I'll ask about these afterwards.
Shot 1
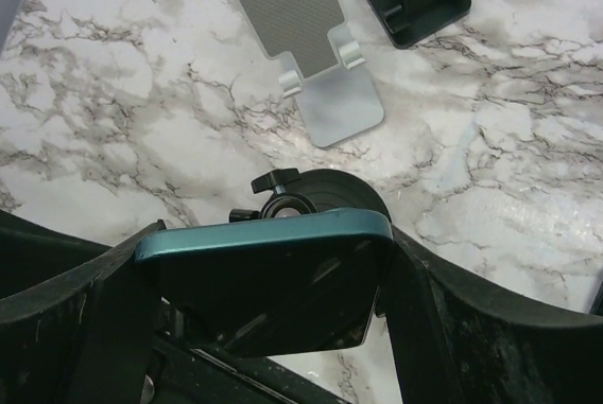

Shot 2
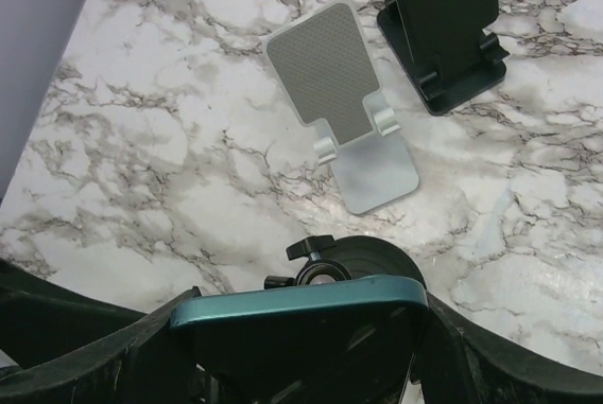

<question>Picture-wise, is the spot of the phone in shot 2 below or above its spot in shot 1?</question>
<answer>below</answer>
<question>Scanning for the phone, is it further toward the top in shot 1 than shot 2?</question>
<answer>yes</answer>
